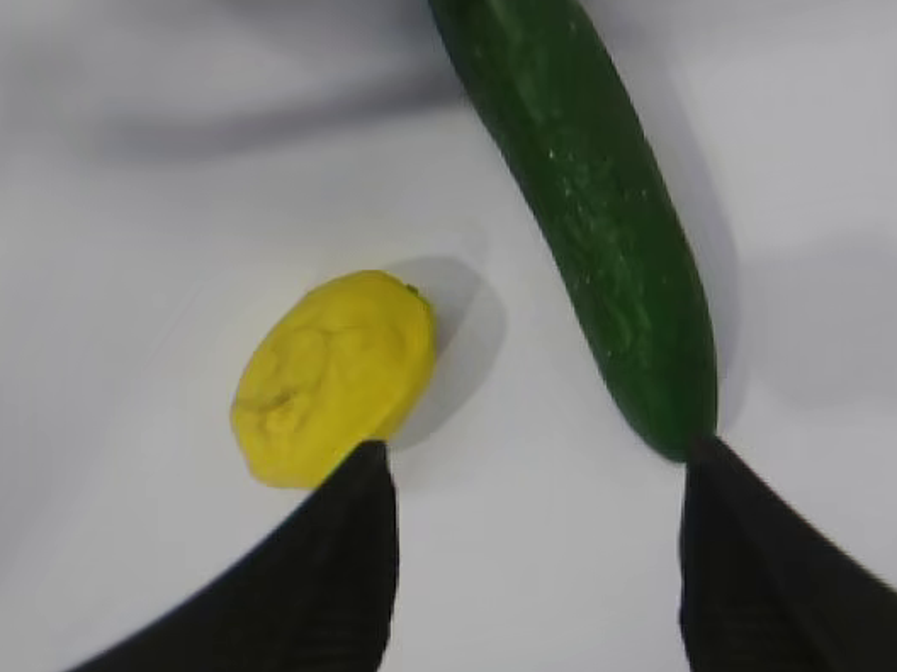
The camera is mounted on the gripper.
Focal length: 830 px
Is the lemon at [340, 372] too wide for fingers limited to a 3 cm opening?
Yes.
Relative to the lemon at [340, 372], where is the cucumber at [535, 72] along the camera's left/right, up/down and forward/back axes?
5.3 cm right / 8.4 cm up / 0.8 cm forward.
